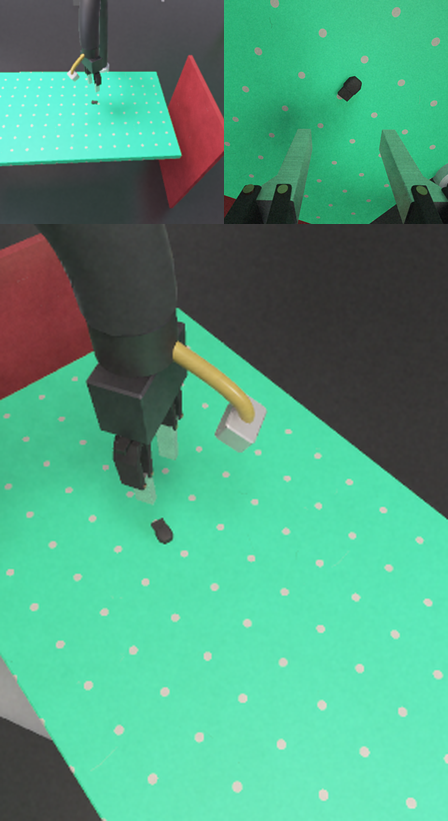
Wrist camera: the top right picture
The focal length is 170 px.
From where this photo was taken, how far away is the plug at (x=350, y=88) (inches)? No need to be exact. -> around 9 in
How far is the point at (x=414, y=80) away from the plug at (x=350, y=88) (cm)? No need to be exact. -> around 9 cm
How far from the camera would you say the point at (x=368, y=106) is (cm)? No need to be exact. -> around 25 cm
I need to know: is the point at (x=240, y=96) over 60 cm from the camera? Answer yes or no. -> no
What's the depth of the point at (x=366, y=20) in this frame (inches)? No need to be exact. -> around 8 in
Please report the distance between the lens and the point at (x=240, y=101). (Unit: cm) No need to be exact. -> around 25 cm
